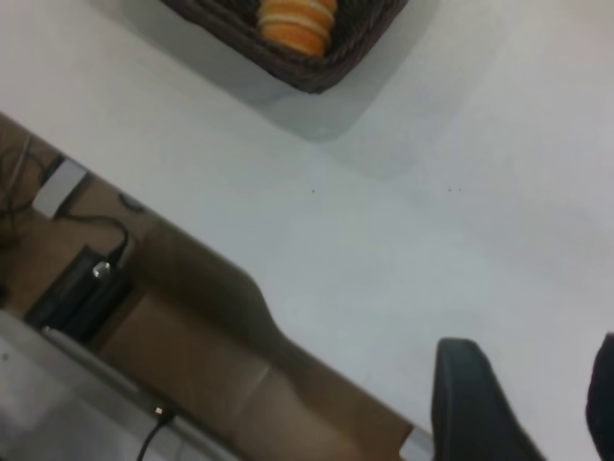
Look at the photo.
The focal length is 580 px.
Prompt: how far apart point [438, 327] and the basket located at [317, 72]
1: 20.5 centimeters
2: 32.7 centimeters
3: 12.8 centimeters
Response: 1

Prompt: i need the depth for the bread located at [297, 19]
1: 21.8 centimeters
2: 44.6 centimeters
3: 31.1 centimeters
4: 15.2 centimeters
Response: 2

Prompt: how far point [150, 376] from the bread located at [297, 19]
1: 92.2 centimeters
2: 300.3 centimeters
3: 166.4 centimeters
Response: 1

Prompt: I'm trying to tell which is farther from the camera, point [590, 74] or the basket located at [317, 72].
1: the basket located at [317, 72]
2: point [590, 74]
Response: 2

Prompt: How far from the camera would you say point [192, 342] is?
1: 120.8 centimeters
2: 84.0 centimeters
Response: 1

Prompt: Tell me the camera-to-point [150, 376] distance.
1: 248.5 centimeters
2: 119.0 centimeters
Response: 2

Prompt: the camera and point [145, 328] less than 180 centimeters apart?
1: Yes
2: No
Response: 1

